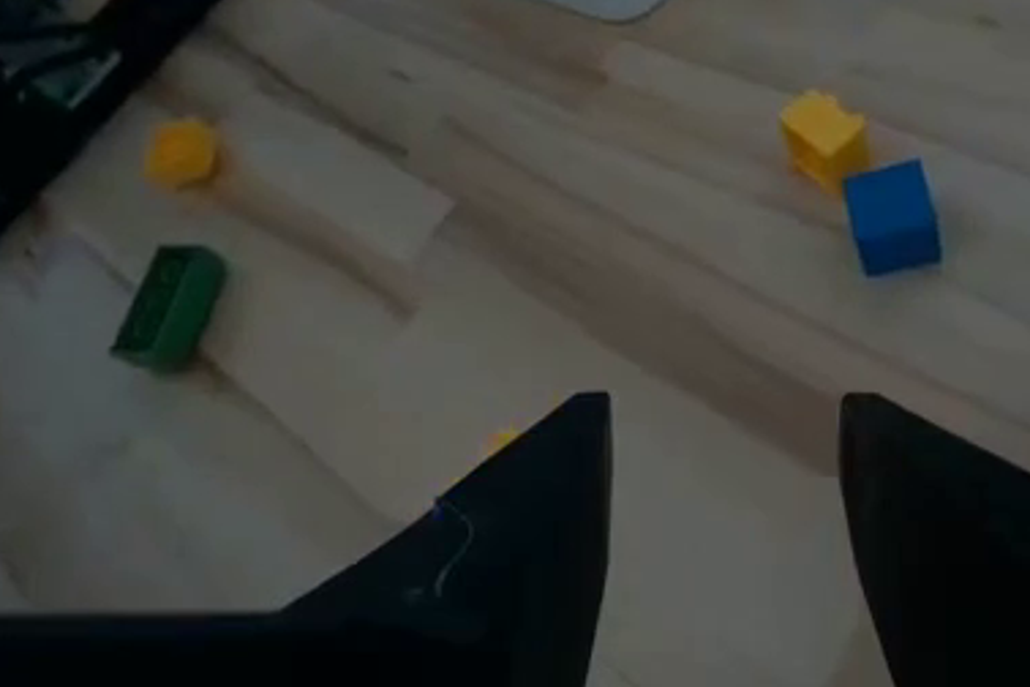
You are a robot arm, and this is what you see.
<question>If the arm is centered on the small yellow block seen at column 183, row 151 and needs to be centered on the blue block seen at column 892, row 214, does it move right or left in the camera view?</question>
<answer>right</answer>
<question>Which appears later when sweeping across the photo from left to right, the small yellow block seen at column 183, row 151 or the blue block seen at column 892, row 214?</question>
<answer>the blue block</answer>
